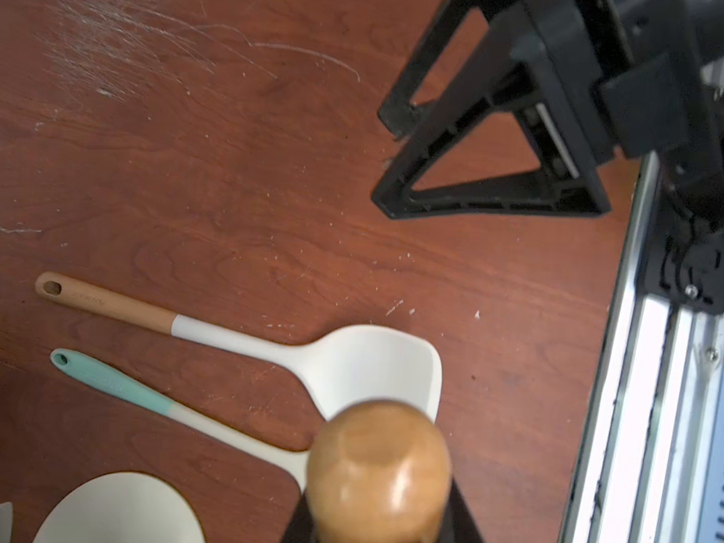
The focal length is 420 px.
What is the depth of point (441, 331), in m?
0.361
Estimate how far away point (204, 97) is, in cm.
40.3
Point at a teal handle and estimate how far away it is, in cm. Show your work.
Position in the image: (78, 365)
Edges: (51, 352), (169, 409)
Size in the image = sqrt((169 - 51)^2 + (409 - 352)^2) = 131 px
Physical size ≈ 11.3 cm
Distance from the camera = focal length * physical size / size in the image = 420 * 11.3 / 131 = 36.2 cm
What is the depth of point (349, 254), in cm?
37.3
